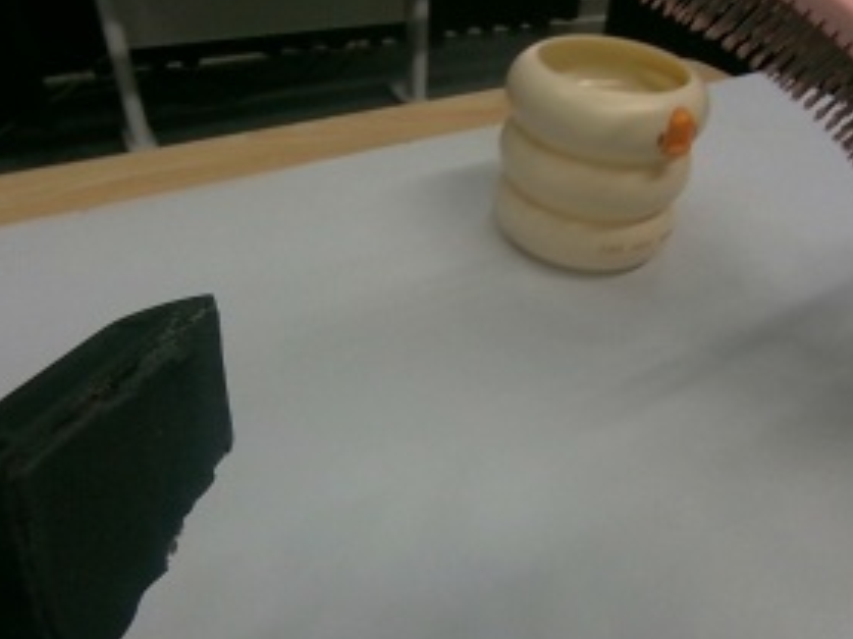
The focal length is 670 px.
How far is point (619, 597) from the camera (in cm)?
22.1
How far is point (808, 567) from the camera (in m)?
0.236
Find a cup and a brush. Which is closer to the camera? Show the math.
Cup: at (594, 151), depth ≈ 31.1 cm
Brush: at (823, 56), depth ≈ 20.0 cm
Comparison: 20.0 < 31.1
Closer to the camera: brush
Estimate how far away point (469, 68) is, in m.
2.218
